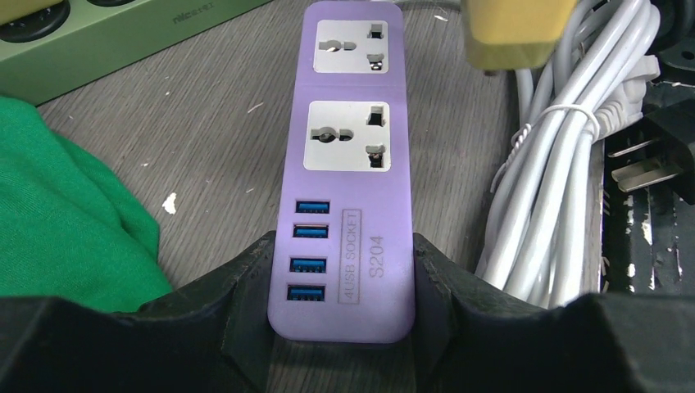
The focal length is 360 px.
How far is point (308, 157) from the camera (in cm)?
13.6
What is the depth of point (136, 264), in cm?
13.1
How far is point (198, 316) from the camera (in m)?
0.066
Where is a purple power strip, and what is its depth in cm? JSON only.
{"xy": [341, 300], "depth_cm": 11.5}
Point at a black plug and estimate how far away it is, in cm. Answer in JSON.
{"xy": [667, 124], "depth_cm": 14.2}
